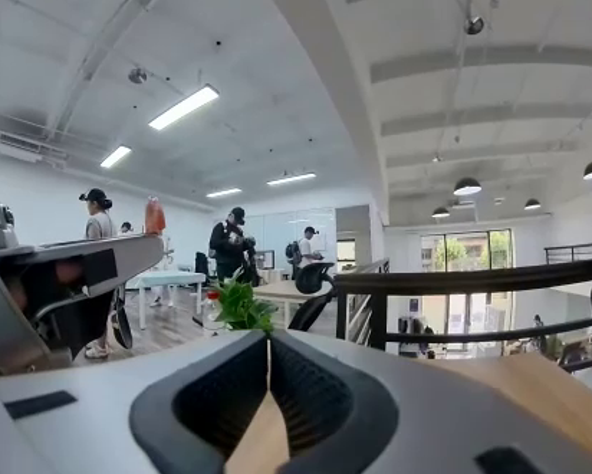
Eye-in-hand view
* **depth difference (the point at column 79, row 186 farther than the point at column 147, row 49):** 6.0 ft.
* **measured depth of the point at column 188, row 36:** 5.9 ft.
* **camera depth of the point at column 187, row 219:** 18.8 ft.
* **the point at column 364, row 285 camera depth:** 2.7 ft.
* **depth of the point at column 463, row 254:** 20.1 ft.
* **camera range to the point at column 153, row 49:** 6.0 ft.
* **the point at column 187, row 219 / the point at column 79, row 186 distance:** 9.9 ft.
